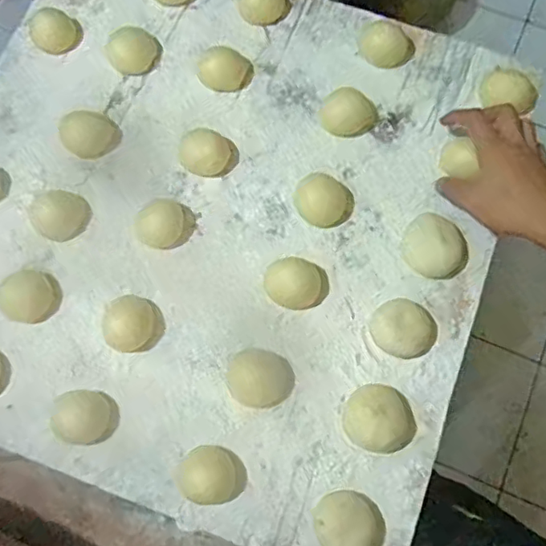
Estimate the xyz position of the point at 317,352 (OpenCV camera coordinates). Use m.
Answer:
(0.043, 0.077, 0.562)

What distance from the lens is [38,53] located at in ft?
2.212

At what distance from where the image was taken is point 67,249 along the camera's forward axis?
59.7cm

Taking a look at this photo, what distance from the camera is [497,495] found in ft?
4.422

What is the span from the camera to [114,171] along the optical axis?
0.622 meters

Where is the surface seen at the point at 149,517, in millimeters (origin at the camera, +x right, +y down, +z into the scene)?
(-112, 222, 529)

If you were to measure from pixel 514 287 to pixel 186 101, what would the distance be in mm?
1017

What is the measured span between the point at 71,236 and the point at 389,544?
1.395 feet

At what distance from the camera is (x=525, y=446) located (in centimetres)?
136.2

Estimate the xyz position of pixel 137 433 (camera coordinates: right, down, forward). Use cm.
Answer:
(-12.7, 15.0, 54.5)

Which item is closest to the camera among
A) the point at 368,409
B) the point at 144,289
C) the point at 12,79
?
the point at 368,409

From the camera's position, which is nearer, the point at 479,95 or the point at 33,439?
the point at 33,439

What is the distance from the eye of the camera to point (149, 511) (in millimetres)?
530

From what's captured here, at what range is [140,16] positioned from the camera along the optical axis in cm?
67.9

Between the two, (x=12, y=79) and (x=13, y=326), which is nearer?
(x=13, y=326)

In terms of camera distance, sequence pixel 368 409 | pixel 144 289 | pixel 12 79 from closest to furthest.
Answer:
1. pixel 368 409
2. pixel 144 289
3. pixel 12 79

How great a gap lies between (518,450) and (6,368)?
3.950 ft

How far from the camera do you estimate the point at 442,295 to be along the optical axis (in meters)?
0.577

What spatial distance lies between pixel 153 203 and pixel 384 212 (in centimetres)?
24.0

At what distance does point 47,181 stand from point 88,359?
200 mm

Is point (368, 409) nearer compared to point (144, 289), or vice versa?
point (368, 409)

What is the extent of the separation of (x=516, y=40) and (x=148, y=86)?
5.090ft

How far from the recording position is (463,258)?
1.859ft
